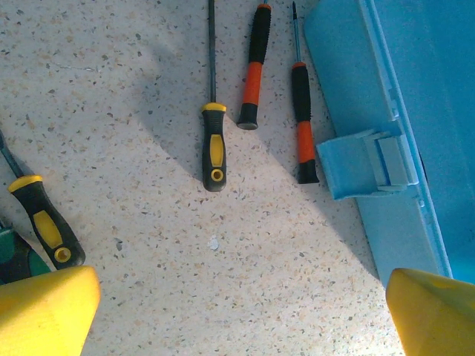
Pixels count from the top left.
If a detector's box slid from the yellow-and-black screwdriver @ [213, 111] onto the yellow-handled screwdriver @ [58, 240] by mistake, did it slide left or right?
left
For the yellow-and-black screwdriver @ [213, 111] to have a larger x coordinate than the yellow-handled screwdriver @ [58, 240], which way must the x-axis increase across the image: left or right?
right
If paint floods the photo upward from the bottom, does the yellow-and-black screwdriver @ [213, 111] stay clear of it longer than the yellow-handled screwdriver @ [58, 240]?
yes
